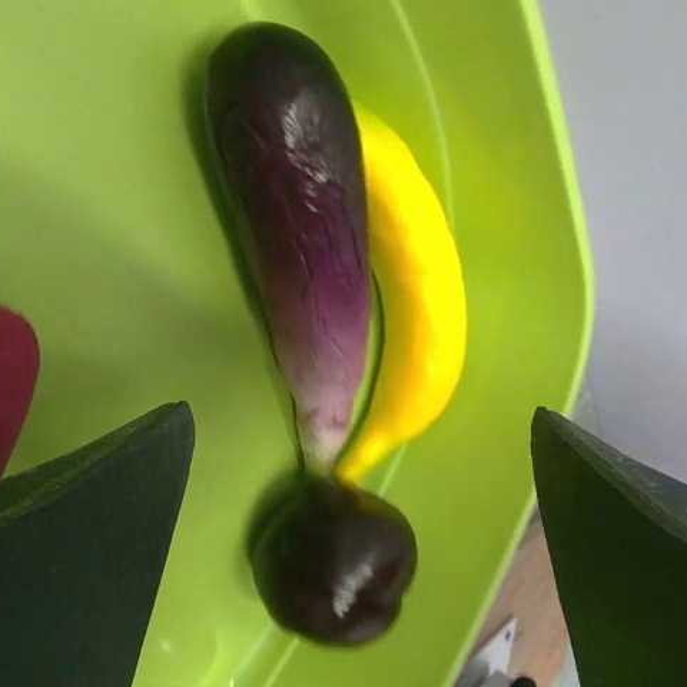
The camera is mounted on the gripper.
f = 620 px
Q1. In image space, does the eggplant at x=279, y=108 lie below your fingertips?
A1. No.

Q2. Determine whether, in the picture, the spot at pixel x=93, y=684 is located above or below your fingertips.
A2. Below.

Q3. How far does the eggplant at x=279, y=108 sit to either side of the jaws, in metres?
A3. 0.024 metres left.

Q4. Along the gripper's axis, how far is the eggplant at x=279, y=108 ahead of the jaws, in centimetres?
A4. Approximately 7.9 centimetres.

